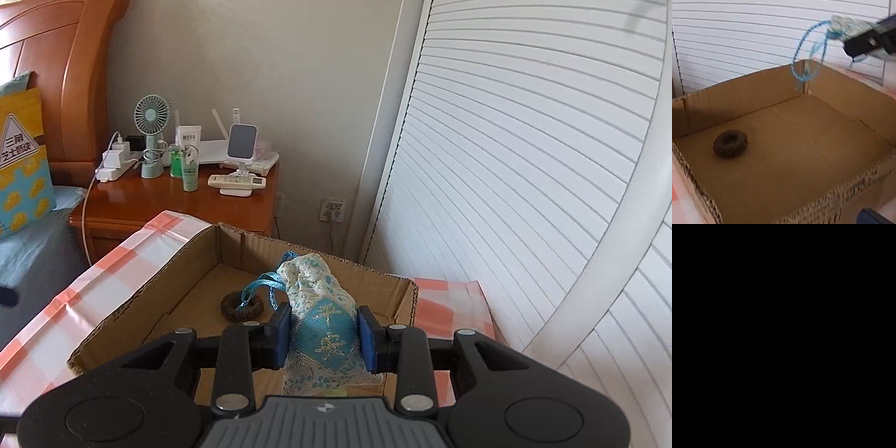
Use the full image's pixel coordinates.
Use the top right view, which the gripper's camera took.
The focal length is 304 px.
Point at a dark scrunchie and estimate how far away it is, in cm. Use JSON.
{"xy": [730, 143], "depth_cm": 37.8}
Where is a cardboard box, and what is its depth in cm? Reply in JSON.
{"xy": [814, 216], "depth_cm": 22.3}
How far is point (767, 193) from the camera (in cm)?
31.9
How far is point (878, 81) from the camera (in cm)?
57.3
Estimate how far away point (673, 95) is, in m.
1.103
